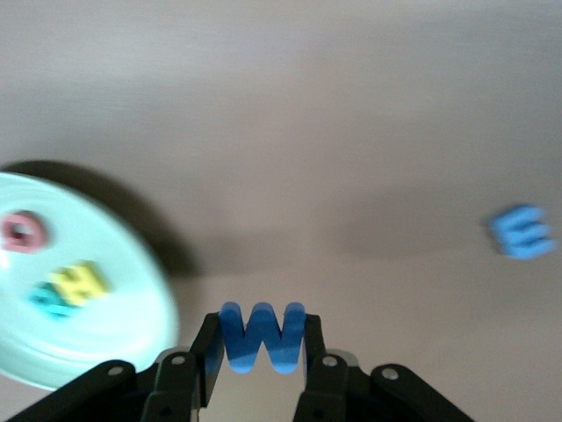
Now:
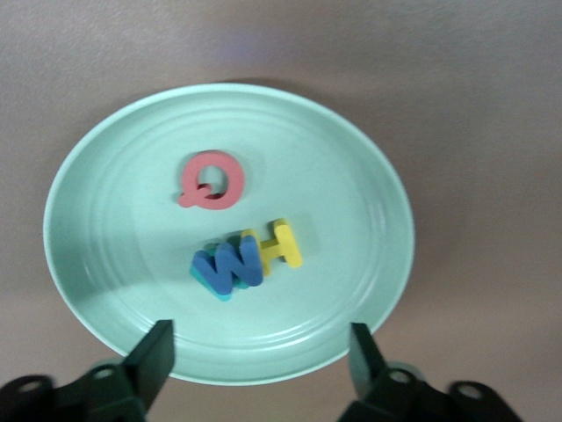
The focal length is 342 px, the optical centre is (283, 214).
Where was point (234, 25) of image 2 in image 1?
[7, 124]
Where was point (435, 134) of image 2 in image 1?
[185, 195]
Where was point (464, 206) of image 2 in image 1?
[237, 253]
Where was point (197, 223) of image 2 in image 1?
[26, 263]
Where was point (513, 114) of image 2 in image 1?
[246, 178]
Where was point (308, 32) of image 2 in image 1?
[60, 126]
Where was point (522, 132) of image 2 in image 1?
[261, 192]
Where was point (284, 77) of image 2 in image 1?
[54, 158]
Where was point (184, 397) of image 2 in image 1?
hidden
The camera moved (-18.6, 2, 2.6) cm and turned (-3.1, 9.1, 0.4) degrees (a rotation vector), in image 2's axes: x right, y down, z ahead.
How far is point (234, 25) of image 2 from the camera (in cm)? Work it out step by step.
In image 1: (7, 124)
Lens distortion: small
Corrected for the turn = (7, 124) rotated by (3.1, -9.1, -0.4) degrees = (-104, 90)
Parallax in x = -104 - 234 = -338 px
Pixels from centre = -104 - 283 = -387 px
Depth = (focal length · move right - pixels from centre · move ahead) / parallax = (342 · (-18.6) - (-387) · 2.6) / (-338) = (-6361.2 - (-1006.2)) / (-338) = -5355 / (-338) = 15.8 cm
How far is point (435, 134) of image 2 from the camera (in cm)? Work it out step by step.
In image 1: (185, 195)
Lens distortion: small
Corrected for the turn = (185, 195) rotated by (3.1, -9.1, -0.4) degrees = (122, 176)
Parallax in x = 122 - 435 = -313 px
Pixels from centre = 122 - 283 = -161 px
Depth = (focal length · move right - pixels from centre · move ahead) / parallax = (342 · (-18.6) - (-161) · 2.6) / (-313) = (-6361.2 - (-418.6)) / (-313) = -5942.6 / (-313) = 19.0 cm
